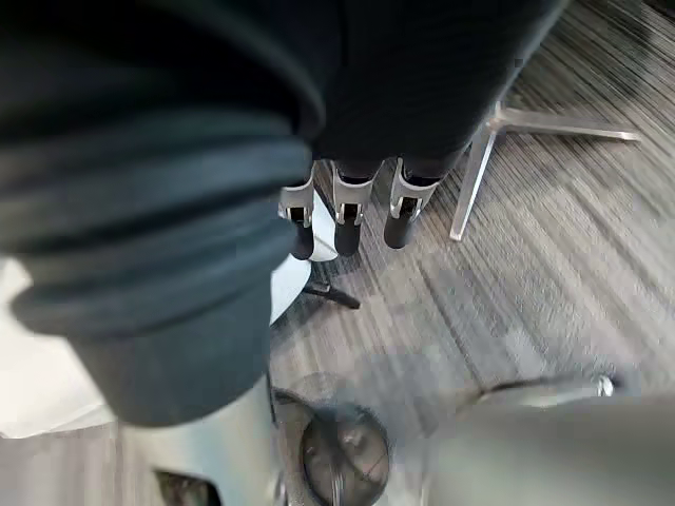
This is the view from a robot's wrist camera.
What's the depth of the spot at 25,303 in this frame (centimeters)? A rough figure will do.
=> Roughly 5 centimeters
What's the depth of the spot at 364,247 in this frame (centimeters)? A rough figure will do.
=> Roughly 74 centimeters
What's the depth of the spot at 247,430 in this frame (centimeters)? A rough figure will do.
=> Roughly 7 centimeters
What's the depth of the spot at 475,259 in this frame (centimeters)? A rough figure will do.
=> Roughly 61 centimeters
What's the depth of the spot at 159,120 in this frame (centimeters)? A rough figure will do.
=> Roughly 4 centimeters
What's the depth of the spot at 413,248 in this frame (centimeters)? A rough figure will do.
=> Roughly 68 centimeters
